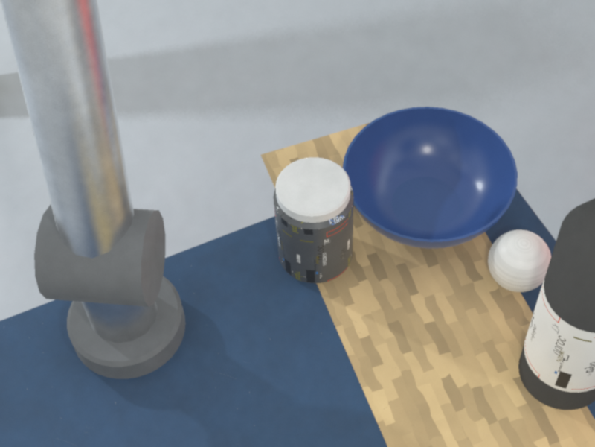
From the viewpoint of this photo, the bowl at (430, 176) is 1.139 meters away.
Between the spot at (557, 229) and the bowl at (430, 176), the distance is 0.853 meters.
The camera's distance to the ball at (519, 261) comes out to 0.997 meters.
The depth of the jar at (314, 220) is 0.966 meters.
